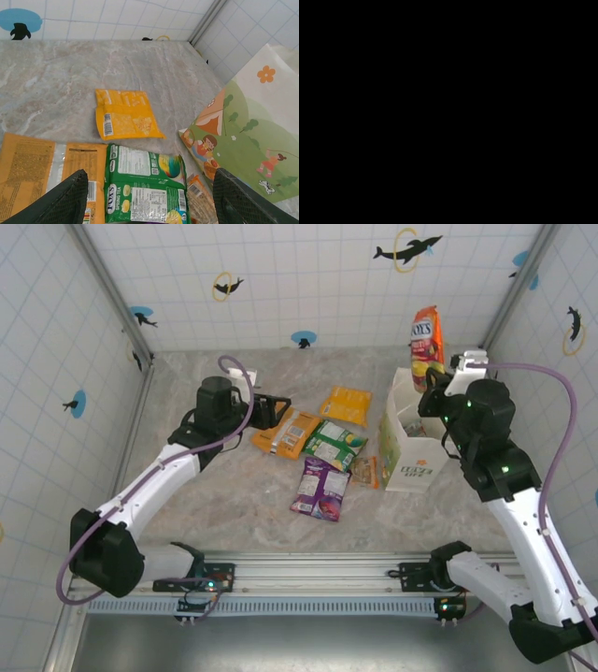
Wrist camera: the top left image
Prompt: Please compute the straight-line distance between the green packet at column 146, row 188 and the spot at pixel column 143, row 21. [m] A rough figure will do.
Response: Approximately 0.51 meters.

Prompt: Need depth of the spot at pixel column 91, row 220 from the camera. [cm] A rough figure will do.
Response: 26 centimeters or so.

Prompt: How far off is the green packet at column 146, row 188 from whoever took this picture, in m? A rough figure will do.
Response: Somewhere near 0.33 meters.

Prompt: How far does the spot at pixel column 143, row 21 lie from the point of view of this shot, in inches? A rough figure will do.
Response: 25 inches, roughly.

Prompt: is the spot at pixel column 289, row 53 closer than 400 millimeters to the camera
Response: yes

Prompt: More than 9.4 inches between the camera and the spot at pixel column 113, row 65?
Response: yes

